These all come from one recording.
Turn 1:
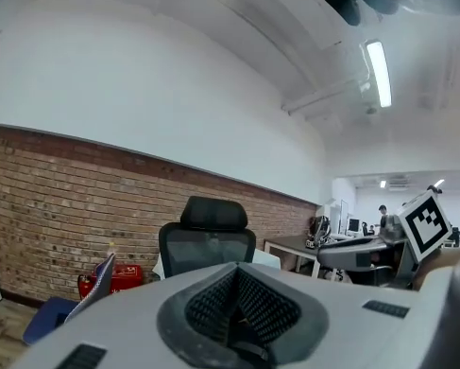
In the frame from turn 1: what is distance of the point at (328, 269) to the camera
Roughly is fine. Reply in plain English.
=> 2.1 m.
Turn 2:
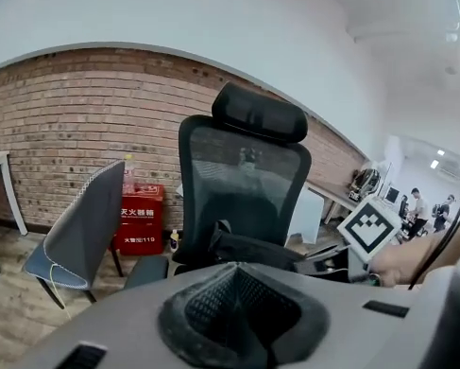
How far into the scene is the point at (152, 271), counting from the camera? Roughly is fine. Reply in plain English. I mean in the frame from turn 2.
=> It's 0.3 m away.
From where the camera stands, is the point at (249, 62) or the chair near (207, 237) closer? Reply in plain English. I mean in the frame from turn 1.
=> It's the chair near (207, 237).
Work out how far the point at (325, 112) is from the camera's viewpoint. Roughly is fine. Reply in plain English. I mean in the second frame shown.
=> 1.2 m.
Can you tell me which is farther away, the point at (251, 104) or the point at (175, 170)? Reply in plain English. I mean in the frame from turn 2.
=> The point at (175, 170) sits farther back.
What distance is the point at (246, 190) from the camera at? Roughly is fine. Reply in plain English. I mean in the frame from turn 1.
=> I'd estimate 1.6 m.
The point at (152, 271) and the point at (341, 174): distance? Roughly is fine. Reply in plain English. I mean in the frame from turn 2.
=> Roughly 2.6 m in a straight line.
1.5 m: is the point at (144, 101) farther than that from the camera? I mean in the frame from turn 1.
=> No.
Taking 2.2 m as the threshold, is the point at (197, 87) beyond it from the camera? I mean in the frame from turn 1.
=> No.
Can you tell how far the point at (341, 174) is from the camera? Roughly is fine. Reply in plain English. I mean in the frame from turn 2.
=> It's about 1.9 m away.
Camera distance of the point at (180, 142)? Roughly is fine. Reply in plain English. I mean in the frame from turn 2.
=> The camera is 0.4 m from the point at (180, 142).
